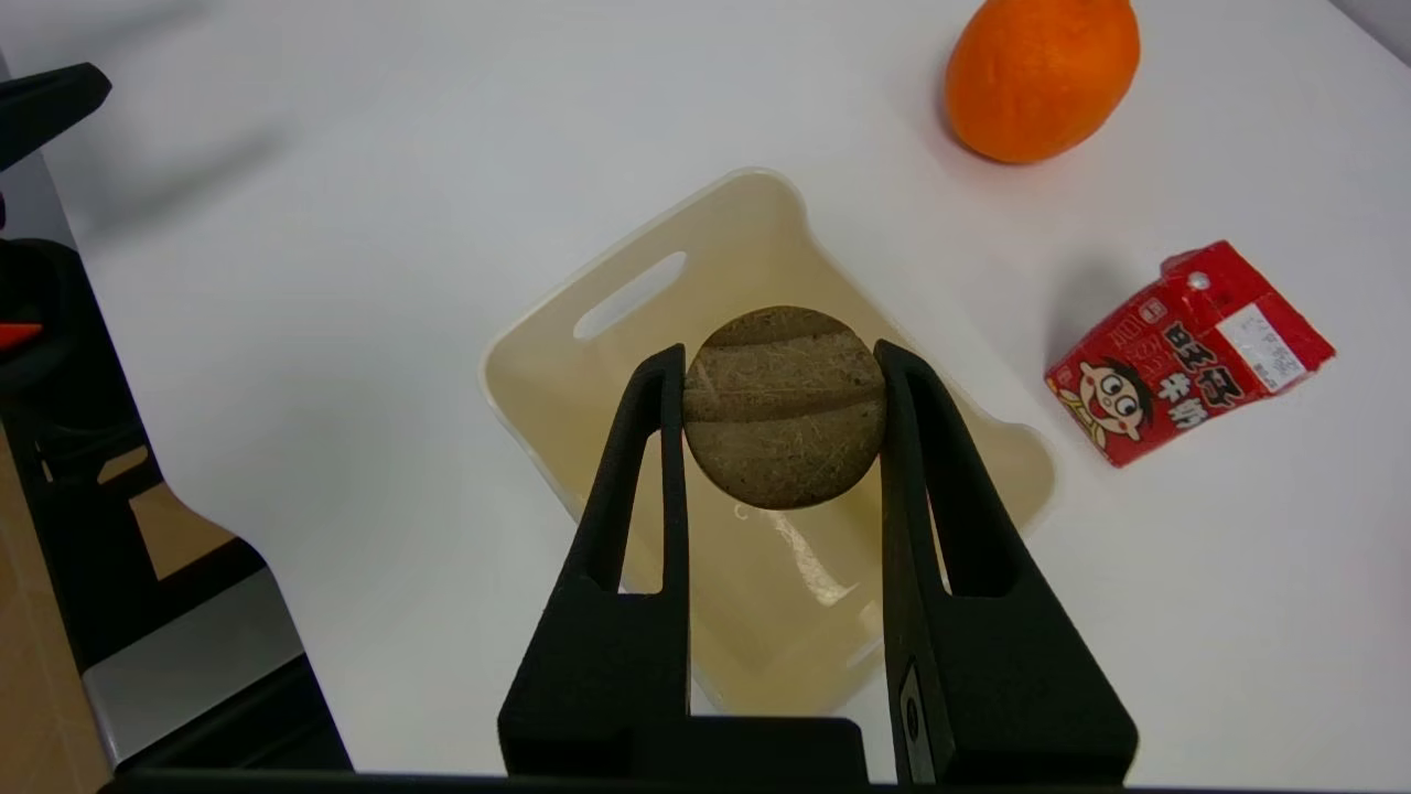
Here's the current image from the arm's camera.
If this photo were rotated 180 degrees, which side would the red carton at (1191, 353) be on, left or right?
left
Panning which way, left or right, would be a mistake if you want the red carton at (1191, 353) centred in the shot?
left
